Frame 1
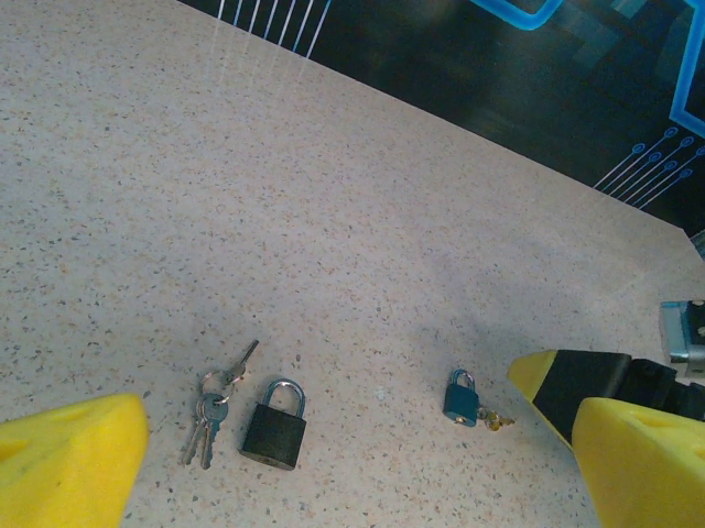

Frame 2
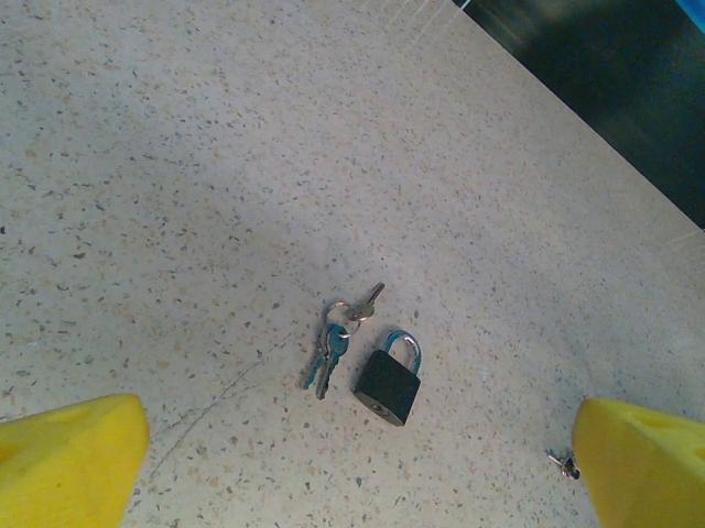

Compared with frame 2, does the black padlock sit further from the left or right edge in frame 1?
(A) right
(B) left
(A) right
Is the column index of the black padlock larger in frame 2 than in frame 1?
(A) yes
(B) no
(A) yes
